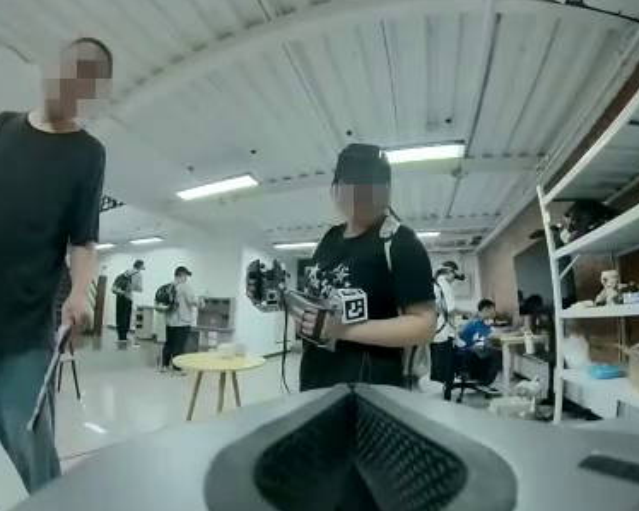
**Question:** Measure the small round table at 217,364 to the spot at 504,291, straight line. A rough figure will do.
**Answer:** 477 cm.

**Question:** How far is the black shirt at 363,282 from where the picture was taken? A rough figure will do.
**Answer:** 69 cm.

**Question:** Is it the small round table at 217,364 or the spot at 207,166 that's closer to the camera?
**Answer:** The small round table at 217,364.

**Question:** What's the range from the camera to the spot at 578,245? A rough figure will do.
**Answer:** 113 cm.

**Question:** distance from the spot at 207,166 to the black shirt at 363,282? A rough figure will do.
**Answer:** 332 cm.

**Question:** Say the depth of the spot at 436,252. A rough figure will do.
**Answer:** 515 cm.

**Question:** Tell me how far it is between the spot at 398,31 and the spot at 190,64. A rough figure will do.
**Answer:** 154 cm.

